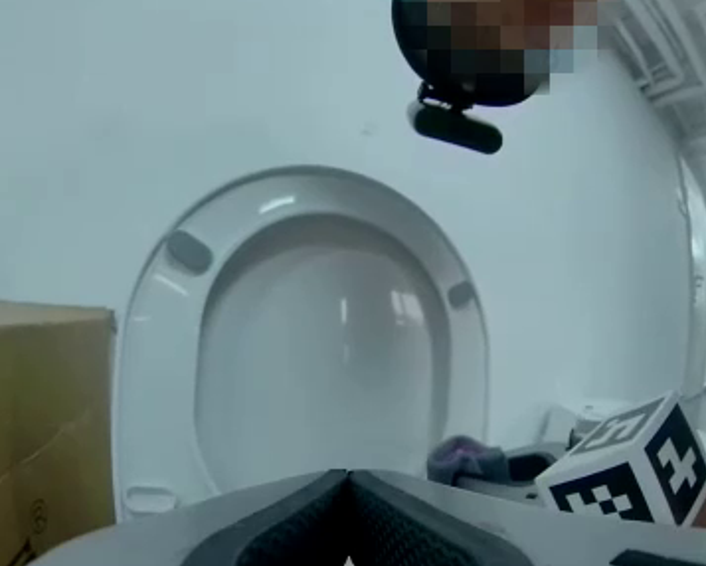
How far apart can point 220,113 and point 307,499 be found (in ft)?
1.84

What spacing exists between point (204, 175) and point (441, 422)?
48.3 centimetres

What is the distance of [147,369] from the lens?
0.620ft

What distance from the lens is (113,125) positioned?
14.94 inches

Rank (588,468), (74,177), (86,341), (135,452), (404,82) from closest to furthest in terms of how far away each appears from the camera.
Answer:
(588,468) < (135,452) < (86,341) < (74,177) < (404,82)

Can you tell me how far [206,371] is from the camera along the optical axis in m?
0.21

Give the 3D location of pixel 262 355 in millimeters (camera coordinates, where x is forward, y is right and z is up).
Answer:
(241, -78, -61)

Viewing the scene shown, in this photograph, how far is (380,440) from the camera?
0.27 metres

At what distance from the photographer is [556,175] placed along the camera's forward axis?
811mm

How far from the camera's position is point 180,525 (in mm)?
55

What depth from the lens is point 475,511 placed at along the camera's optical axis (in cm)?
6.6

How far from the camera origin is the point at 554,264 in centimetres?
75.5

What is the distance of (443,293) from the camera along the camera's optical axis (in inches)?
12.08

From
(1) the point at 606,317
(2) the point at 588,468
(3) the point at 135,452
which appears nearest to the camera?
(2) the point at 588,468

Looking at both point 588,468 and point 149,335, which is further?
point 149,335

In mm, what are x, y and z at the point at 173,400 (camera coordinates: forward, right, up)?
(192, -137, -87)

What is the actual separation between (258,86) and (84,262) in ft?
1.36

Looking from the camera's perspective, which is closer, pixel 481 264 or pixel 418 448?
pixel 418 448

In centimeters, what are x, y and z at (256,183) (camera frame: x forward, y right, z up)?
(25.5, -8.5, 9.0)

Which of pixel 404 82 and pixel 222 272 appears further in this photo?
pixel 404 82

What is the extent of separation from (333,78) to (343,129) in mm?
121

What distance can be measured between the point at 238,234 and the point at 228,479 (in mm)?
210

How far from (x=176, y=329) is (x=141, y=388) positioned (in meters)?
0.05
